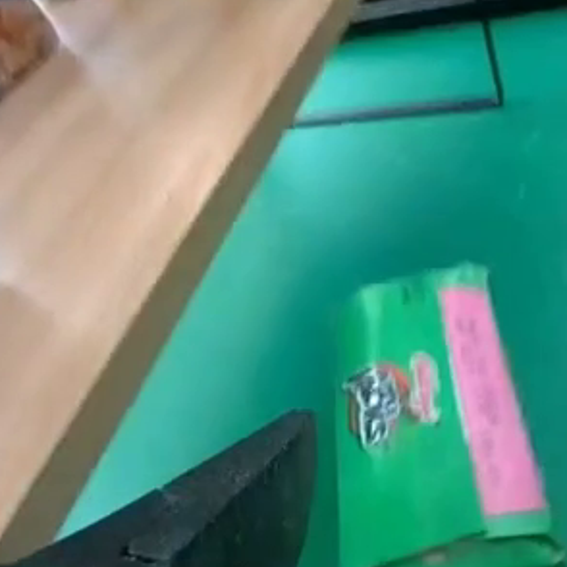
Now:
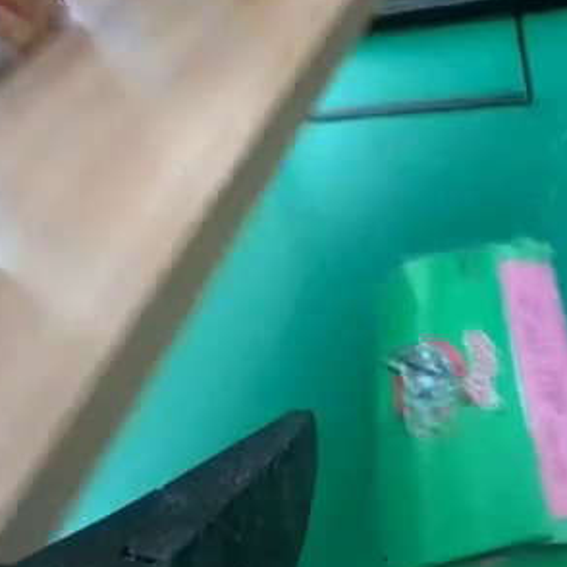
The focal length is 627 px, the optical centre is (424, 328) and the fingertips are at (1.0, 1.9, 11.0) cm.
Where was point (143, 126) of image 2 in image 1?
[131, 148]
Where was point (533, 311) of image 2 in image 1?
[469, 335]
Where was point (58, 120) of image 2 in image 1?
[51, 145]
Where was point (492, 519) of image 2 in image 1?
[435, 520]
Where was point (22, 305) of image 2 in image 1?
[28, 315]
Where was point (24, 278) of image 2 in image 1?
[28, 290]
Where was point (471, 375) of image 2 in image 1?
[415, 393]
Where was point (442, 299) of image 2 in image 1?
[389, 326]
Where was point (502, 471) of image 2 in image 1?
[442, 477]
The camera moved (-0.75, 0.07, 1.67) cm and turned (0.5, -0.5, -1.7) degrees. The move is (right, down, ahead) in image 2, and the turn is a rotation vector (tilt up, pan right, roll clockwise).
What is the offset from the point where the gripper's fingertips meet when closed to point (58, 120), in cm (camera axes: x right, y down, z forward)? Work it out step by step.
Same point in image 1: (51, 145)
Lens distortion: small
With the camera's turn undone = (51, 145) rotated by (-0.5, 0.5, 1.7) degrees = (65, 141)
Disparity in y = 141 - 120 = 21 px
Pixels from centre = 141 - 328 = -187 px
Depth = (focal length * move down - pixels from centre * move ahead) / disparity = (627 * 0.07 - (-187) * 1.67) / 21 = (43.89 - (-312.29)) / 21 = 356.18 / 21 = 17.0 cm
Right of the camera = (x - centre x) * depth / focal length = (58 - 424) * 17.0 / 627 = -9.9 cm
Down from the camera = (y - centre y) * depth / focal length = (120 - 328) * 17.0 / 627 = -5.6 cm
Offset = (right, down, depth) - fingertips = (-9.9, -5.6, 17.0) - (1.0, 1.9, 11.0) = (-10.9, -7.5, 6.0) cm
Is that point where the fingertips would close? no
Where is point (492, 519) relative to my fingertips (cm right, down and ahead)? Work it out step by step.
Same point in image 1: (435, 520)
Lens distortion: small
With the camera's turn undone = (435, 520) rotated by (-0.5, 0.5, 1.7) degrees = (435, 526)
Disparity in x = 435 - 492 = -57 px
Pixels from centre = 435 - 424 = 11 px
Depth = (focal length * move right - pixels from centre * move ahead) / disparity = (627 * (-0.75) - 11 * 1.67) / (-57) = (-470.25 - 18.37) / (-57) = -488.62 / (-57) = 8.6 cm
Right of the camera = (x - centre x) * depth / focal length = (492 - 424) * 8.6 / 627 = 0.9 cm
Down from the camera = (y - centre y) * depth / focal length = (519 - 328) * 8.6 / 627 = 2.6 cm
Offset = (right, down, depth) - fingertips = (0.9, 2.6, 8.6) - (1.0, 1.9, 11.0) = (-0.1, 0.7, -2.4) cm
Is that point where the fingertips would close? yes
